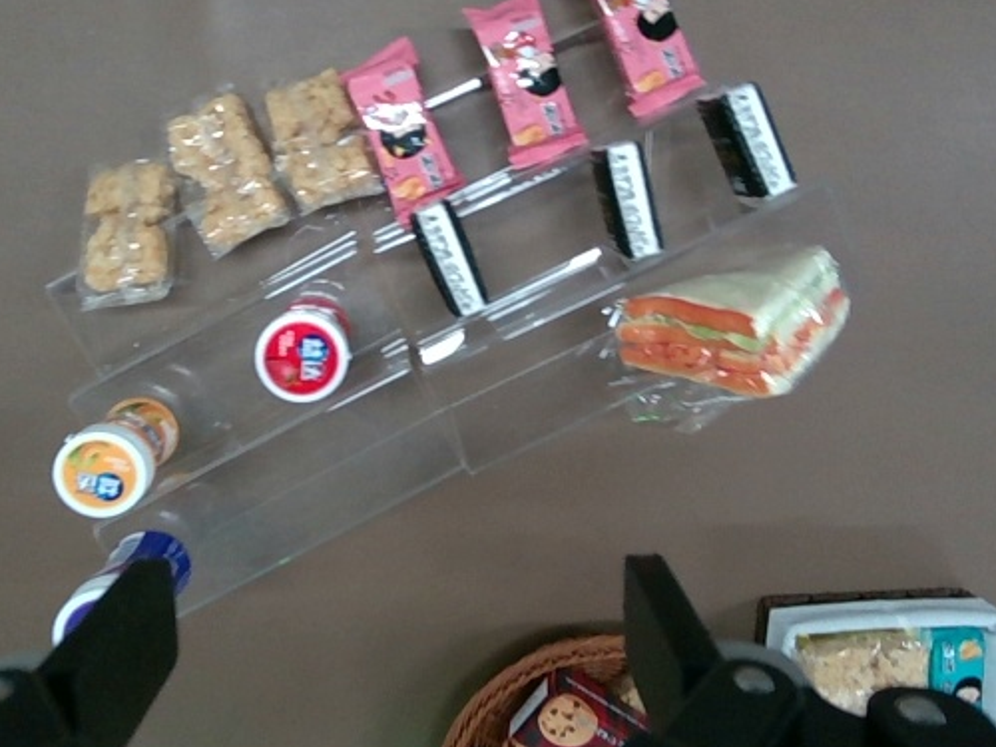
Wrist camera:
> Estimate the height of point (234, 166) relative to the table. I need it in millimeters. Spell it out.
Forty millimetres.
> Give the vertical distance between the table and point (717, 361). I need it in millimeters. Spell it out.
Two hundred twenty-six millimetres.
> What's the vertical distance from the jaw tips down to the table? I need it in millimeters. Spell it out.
Four hundred seventy-nine millimetres.
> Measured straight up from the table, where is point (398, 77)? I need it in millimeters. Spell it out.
Sixty-five millimetres.
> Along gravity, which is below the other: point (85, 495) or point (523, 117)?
Point (523, 117).
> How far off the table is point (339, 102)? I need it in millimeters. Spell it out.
Thirty-one millimetres.
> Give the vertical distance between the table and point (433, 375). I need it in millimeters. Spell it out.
Zero millimetres.
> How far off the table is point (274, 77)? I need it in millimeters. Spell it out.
Zero millimetres.
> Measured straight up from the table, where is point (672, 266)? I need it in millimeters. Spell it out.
One hundred forty millimetres.
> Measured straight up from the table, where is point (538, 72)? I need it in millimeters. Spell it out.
Sixty-nine millimetres.
